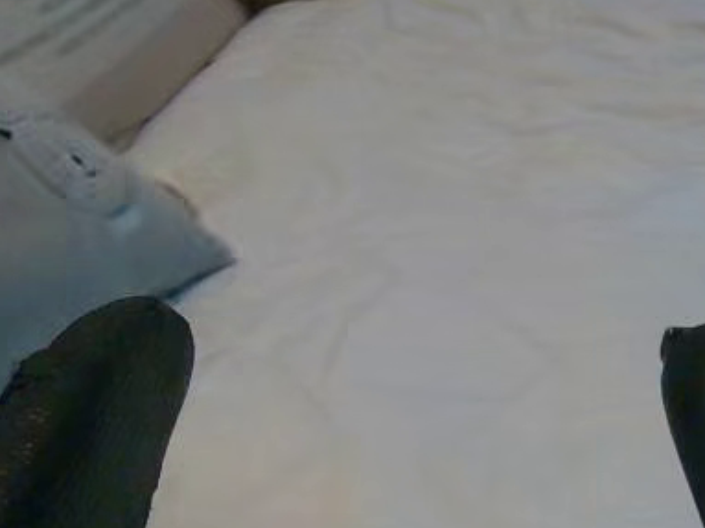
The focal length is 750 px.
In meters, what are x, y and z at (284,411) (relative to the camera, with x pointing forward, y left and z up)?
(0.376, 0.034, -0.074)

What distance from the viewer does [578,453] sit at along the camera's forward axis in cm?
31.5

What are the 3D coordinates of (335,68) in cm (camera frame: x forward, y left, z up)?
(85.3, 1.8, 21.8)

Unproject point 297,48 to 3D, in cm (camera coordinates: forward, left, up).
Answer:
(95.0, 6.8, 26.8)

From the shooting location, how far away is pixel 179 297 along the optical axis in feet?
1.623

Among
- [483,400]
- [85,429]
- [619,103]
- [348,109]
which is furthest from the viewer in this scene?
[348,109]

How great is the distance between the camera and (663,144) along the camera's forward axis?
1.727 feet

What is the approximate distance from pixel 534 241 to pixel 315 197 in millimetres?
188

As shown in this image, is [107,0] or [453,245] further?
[107,0]

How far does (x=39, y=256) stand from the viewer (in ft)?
1.350

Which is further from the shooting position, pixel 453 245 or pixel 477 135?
pixel 477 135

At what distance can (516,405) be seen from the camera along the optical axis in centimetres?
34.7

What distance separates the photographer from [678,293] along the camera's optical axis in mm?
388

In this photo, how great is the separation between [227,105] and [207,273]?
36.3 centimetres

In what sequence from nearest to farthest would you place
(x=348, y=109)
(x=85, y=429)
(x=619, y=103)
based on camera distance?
1. (x=85, y=429)
2. (x=619, y=103)
3. (x=348, y=109)

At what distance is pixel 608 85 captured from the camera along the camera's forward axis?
636 mm

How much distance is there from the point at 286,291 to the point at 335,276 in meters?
0.032

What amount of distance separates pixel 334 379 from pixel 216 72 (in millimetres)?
652

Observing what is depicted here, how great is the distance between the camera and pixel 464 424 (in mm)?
343

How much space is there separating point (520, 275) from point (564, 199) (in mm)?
90

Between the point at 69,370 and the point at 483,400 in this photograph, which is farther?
the point at 483,400

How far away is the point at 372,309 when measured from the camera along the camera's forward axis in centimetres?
43.6

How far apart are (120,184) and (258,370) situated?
15.6cm
